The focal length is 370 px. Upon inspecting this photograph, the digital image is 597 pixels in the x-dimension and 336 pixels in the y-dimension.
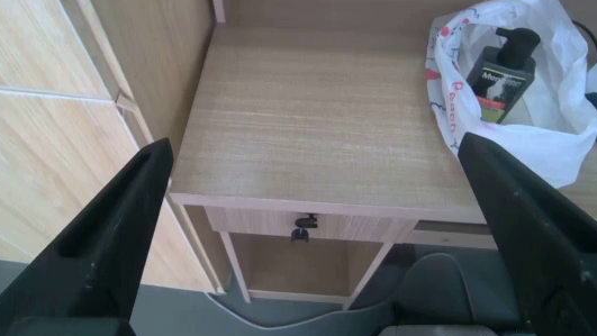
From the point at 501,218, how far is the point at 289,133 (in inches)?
15.76

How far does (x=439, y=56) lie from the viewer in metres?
0.509

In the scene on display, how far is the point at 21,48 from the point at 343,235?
17.55 inches

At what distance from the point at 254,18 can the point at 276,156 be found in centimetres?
29.1

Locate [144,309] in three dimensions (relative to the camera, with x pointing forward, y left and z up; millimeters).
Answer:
(1041, 438, -404)

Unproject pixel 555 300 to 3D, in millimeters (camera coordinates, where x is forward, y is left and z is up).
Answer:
(88, -59, -30)

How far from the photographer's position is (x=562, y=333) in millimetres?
86

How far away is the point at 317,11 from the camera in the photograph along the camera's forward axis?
65.1 centimetres

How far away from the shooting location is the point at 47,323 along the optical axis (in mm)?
64

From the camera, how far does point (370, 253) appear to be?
742mm

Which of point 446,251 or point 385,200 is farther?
point 446,251

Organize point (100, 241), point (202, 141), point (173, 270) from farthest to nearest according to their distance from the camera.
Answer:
point (173, 270)
point (202, 141)
point (100, 241)

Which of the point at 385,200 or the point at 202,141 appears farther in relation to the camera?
the point at 202,141

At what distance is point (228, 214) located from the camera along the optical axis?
511 millimetres

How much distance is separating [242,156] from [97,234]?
387 mm

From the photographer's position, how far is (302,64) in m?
0.574

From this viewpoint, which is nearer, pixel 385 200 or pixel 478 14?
pixel 385 200

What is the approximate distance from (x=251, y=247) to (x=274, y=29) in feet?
1.930

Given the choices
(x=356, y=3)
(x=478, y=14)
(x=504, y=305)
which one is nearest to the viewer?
(x=478, y=14)

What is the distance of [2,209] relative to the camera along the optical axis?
664mm

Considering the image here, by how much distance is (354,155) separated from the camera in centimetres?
48.6

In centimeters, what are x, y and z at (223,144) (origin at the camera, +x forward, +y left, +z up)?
(48.4, 9.8, 3.0)
